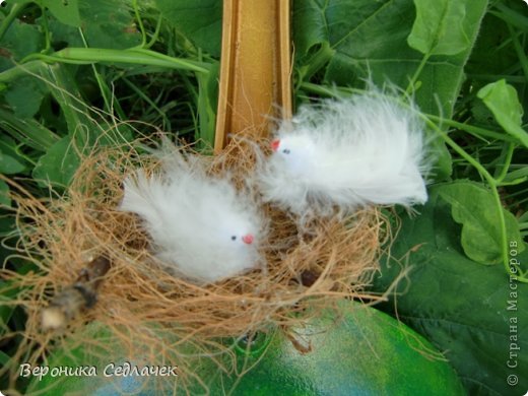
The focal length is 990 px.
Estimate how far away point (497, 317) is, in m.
0.42
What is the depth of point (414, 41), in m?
0.40
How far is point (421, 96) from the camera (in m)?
0.41
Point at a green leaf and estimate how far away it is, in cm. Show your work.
Location: (478, 220)
Opposite edges: (455, 182), (501, 259)
Apparent span = √((501 - 455)² + (259 - 182)²) = 90 px
Real span ≈ 3.7 cm
Depth = focal length · real span / apparent span = 990 · 3.7 / 90 = 40.7 cm
